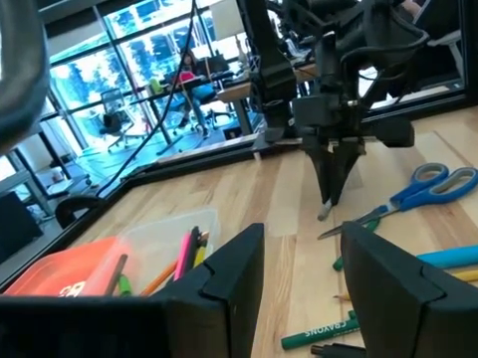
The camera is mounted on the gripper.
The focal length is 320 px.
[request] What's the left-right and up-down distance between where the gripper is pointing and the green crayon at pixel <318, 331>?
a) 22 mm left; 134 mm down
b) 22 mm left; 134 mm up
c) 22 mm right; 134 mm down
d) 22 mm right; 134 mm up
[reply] c
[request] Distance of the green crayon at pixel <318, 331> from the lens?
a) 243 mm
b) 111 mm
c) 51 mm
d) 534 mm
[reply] a
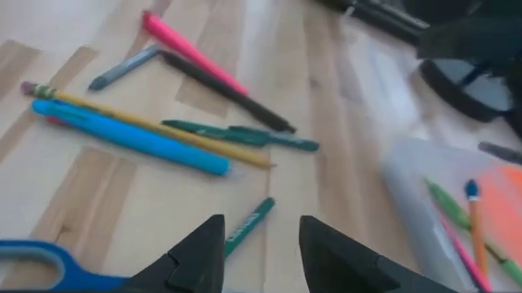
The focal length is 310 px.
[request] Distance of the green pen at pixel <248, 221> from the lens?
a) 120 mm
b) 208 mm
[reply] b
